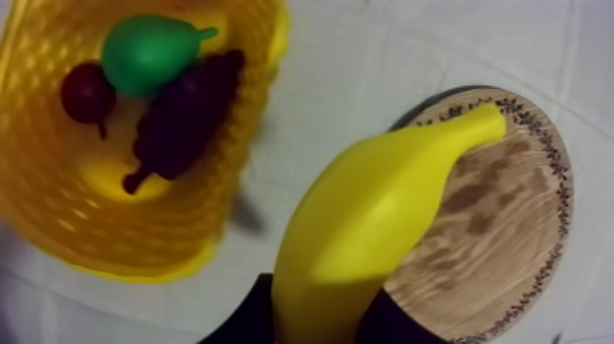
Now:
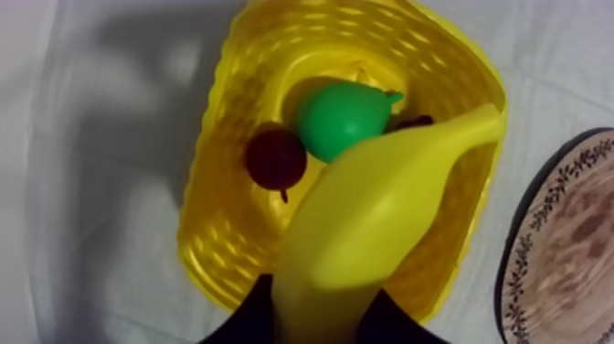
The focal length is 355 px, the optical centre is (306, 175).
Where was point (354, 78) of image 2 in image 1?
[174, 17]
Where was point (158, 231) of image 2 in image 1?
hidden
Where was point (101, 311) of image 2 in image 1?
out of view
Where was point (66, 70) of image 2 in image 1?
out of view
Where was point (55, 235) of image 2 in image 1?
out of view
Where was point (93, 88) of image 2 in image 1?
out of view
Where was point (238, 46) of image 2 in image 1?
out of view
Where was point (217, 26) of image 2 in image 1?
out of view
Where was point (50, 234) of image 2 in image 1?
out of view
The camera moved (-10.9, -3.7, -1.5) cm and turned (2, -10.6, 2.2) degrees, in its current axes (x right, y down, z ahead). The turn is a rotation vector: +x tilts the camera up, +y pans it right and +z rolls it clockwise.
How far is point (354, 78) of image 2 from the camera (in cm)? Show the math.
Match in image 1: (174, 17)
Lens distortion: too large to triangulate
Estimated depth ~ 30.3 cm
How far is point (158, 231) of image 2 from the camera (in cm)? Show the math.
Match in image 1: hidden, so can't triangulate
Estimated depth ~ 34.1 cm
